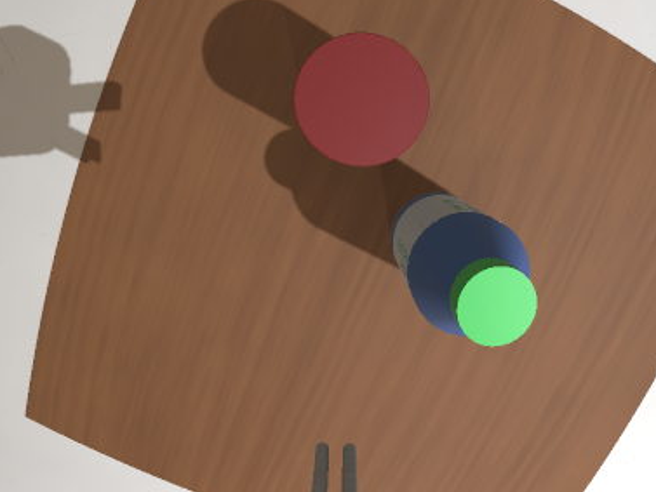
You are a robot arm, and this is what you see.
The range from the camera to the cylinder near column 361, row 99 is 0.209 m.
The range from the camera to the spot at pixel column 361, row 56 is 0.206 m.
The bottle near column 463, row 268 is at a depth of 0.197 m.
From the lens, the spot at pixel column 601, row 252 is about 0.309 m away.
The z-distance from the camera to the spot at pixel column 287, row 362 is 0.327 m.
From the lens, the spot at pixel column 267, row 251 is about 0.312 m away.
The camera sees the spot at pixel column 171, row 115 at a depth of 0.297 m.
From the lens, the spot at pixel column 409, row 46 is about 0.286 m away.
